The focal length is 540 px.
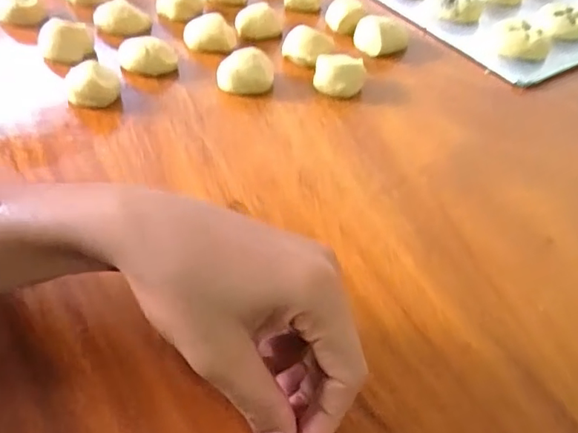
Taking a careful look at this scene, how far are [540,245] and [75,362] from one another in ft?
0.95

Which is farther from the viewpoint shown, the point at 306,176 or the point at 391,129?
the point at 391,129

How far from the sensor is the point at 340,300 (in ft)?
0.73

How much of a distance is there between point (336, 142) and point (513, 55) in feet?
0.74

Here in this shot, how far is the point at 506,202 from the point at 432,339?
0.13 meters

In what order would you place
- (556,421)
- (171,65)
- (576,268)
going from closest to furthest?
(556,421) < (576,268) < (171,65)

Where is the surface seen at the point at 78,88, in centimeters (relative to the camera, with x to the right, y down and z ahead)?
(-16.4, -10.0, 42.5)

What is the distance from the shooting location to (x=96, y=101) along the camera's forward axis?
0.43 m

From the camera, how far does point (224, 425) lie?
0.866 feet

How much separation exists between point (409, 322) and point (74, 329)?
184 millimetres

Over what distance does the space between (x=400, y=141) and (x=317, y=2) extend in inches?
9.37

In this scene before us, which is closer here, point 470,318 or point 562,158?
point 470,318

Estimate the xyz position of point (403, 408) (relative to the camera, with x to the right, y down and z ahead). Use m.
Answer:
(0.058, 0.097, 0.276)

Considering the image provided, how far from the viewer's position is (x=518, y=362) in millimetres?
299

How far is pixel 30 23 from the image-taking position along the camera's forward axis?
50.9cm

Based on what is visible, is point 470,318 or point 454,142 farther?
point 454,142

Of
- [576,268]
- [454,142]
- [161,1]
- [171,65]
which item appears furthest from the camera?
[161,1]

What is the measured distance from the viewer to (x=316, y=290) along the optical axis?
21.9 cm

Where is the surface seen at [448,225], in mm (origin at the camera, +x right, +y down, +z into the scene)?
(105, 6, 359)

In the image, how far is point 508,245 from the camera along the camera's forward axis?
350mm

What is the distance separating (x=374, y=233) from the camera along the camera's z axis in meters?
0.35

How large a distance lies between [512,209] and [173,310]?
0.25m

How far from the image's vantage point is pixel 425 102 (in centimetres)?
46.1
